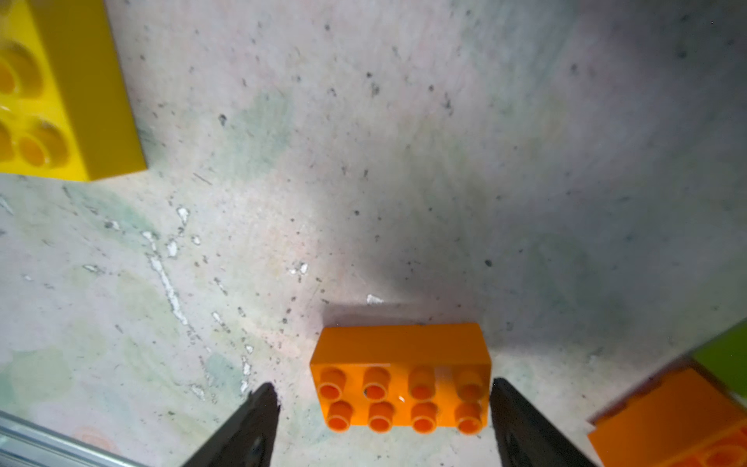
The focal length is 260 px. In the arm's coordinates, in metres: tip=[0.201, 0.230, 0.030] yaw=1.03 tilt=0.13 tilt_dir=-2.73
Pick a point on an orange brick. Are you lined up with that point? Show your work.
Orange brick: at (401, 378)
Spot straight below the gripper: (378, 390)
Offset right in the image: about 0.009 m
Offset up in the image: about 0.005 m
Image right, in the arm's axes = (cos(yaw), sin(yaw)) = (cos(1.03), sin(1.03)) = (0.515, 0.857)
Image up, in the arm's axes = (-sin(yaw), cos(yaw)) = (-0.857, 0.515)
Move = offset right * image right + offset up * image up = 0.009 * (0.515, 0.857) + 0.005 * (-0.857, 0.515) = (0.000, 0.010) m
New position = tip + move = (0.201, 0.230) + (0.000, 0.010) = (0.201, 0.240) m
Length of the move = sqrt(0.000^2 + 0.010^2) = 0.010 m
Lined up (within 0.02 m)? 0.010 < 0.02, so yes
